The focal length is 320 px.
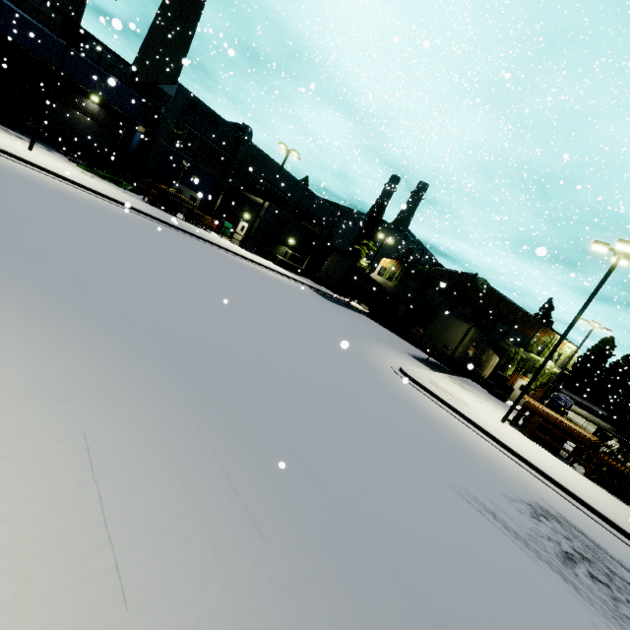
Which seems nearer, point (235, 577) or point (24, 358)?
point (235, 577)

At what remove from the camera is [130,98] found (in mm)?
29938

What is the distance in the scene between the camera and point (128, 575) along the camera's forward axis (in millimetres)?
2498

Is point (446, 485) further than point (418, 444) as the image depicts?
No

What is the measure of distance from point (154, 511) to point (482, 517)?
21.0 feet

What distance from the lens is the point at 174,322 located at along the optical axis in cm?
739

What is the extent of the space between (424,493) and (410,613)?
2802 millimetres

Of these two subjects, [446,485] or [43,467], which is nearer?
[43,467]

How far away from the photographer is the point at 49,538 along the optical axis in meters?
2.46

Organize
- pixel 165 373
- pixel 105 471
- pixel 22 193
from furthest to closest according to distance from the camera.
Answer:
1. pixel 22 193
2. pixel 165 373
3. pixel 105 471

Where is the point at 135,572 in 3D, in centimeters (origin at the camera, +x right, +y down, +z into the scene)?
(-145, 207, 254)

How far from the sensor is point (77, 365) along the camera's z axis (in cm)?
438

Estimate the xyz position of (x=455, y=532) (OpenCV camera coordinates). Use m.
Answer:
(2.41, 3.74, 5.42)

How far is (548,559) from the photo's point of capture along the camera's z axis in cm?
623

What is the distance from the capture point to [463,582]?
4.39m

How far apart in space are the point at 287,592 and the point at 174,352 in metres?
4.37

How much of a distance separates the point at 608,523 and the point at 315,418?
10965 mm

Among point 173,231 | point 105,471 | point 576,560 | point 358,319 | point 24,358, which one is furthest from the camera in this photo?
point 358,319

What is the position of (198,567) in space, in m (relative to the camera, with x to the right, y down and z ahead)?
(-1.04, 2.26, 2.82)

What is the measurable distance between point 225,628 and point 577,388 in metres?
77.3

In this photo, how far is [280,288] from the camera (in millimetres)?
20859

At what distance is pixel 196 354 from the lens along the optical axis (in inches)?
255

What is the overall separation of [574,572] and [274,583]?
6.93 metres
